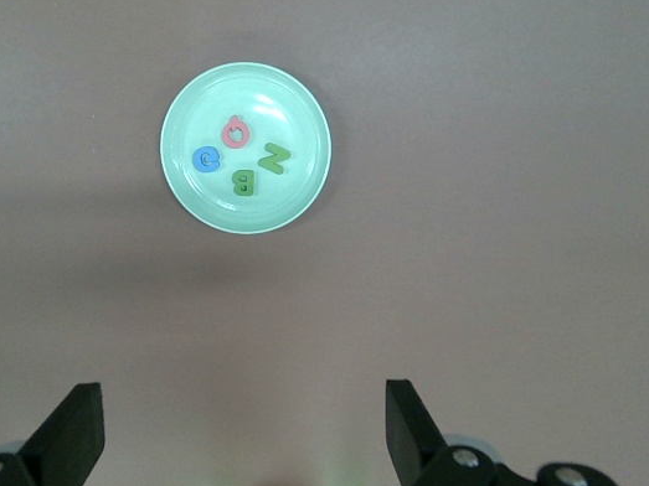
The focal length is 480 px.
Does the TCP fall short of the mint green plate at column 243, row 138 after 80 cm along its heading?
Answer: No
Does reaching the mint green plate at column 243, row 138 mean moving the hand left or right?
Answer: Left
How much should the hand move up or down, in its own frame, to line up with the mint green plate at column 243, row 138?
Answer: 10.3 cm up
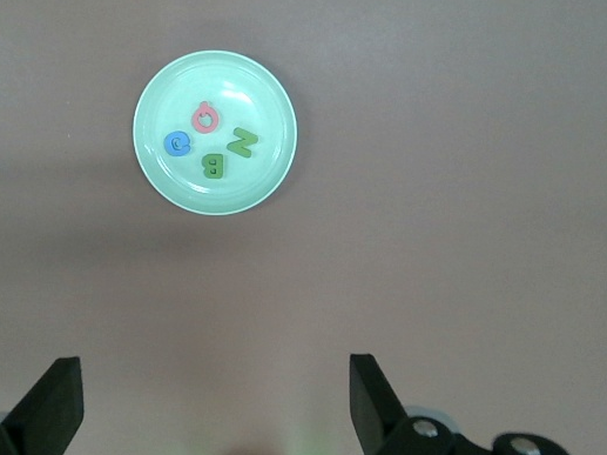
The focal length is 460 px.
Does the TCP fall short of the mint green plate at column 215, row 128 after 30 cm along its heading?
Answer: Yes
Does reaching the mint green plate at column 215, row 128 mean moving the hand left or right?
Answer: Left
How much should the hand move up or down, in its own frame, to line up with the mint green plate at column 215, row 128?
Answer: 9.9 cm up
